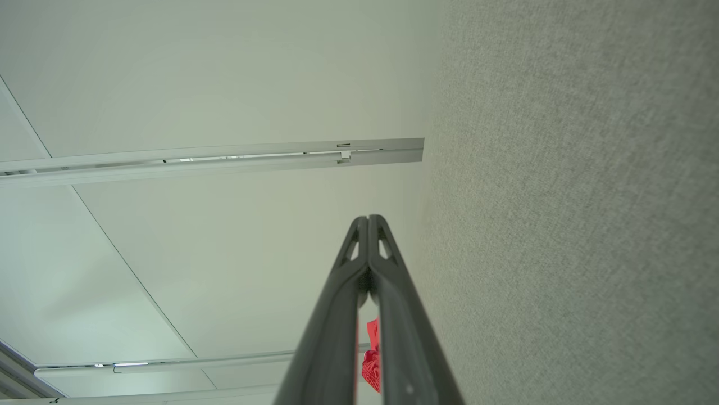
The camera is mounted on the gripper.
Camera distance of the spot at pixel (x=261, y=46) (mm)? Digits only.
602
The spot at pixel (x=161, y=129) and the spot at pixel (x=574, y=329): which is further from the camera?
spot at pixel (x=161, y=129)
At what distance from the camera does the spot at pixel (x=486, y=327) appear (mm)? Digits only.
248
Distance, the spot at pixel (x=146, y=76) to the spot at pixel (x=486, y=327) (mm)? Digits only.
816
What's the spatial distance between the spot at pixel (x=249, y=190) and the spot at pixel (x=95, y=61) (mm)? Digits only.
447
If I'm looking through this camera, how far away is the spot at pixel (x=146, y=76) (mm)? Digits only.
620
